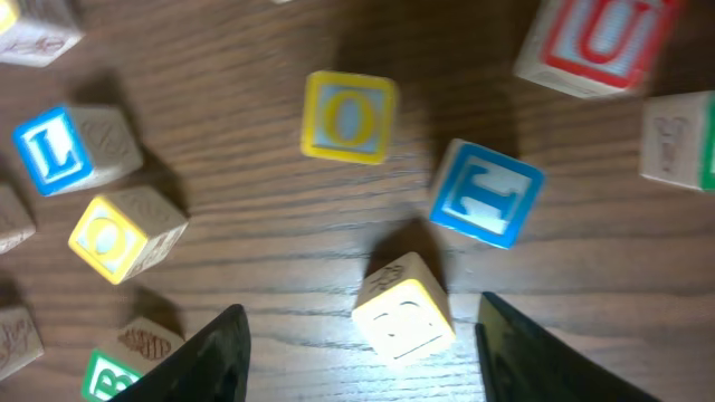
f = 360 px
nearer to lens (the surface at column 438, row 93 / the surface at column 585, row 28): surface at column 585, row 28
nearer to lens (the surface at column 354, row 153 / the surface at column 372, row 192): surface at column 354, row 153
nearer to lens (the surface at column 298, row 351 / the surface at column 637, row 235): surface at column 637, row 235
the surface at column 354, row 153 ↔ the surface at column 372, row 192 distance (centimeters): 4
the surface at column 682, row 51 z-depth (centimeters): 13
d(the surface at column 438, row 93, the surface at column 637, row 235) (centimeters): 10
